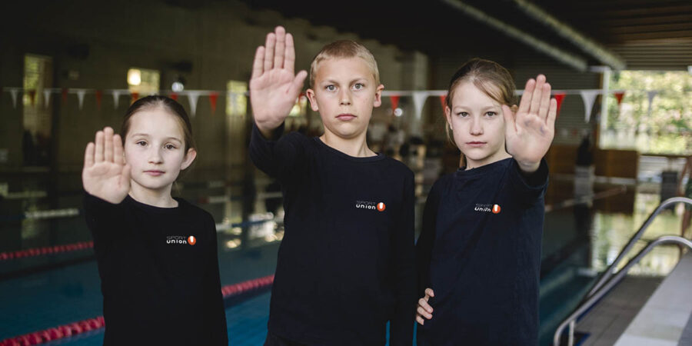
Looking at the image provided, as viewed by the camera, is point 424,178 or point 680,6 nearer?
point 680,6

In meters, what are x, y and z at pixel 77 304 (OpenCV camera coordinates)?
(-1.83, 0.90, 3.74)

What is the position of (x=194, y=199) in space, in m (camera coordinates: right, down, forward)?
(-2.42, 0.42, 8.79)

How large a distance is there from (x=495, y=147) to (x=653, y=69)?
18.6 metres

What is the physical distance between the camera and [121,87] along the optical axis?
12.7m

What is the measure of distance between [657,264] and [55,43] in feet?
37.8

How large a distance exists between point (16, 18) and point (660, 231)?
11741 mm

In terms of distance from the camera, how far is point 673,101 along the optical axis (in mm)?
23656

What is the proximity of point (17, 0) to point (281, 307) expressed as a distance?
1170cm

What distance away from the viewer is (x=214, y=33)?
14.6 meters

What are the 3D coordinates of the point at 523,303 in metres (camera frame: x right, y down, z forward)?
(0.47, 0.35, 1.46)

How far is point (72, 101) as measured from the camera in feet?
39.3

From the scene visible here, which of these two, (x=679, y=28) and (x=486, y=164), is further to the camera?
(x=679, y=28)

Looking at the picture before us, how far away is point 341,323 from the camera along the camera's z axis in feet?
4.48

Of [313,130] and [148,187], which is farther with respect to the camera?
[313,130]

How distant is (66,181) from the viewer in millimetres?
10820

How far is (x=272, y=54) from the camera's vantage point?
3.69ft

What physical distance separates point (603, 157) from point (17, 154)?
634 inches

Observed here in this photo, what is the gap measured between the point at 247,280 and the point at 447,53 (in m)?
16.9

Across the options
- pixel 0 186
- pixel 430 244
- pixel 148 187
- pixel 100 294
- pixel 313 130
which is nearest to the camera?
pixel 148 187

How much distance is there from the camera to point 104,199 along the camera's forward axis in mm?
1165

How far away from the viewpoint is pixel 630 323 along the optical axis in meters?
3.52

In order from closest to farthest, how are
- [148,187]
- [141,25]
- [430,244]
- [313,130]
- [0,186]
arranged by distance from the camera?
[148,187] → [430,244] → [0,186] → [141,25] → [313,130]
